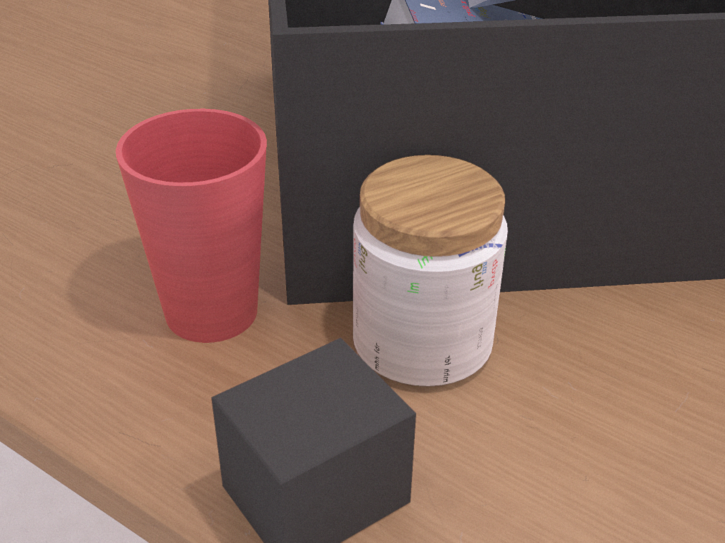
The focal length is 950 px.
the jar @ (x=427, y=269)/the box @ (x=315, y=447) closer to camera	The box.
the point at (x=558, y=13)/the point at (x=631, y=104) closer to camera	The point at (x=631, y=104).
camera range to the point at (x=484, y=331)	49.4 centimeters.
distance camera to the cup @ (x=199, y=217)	46.8 centimeters.
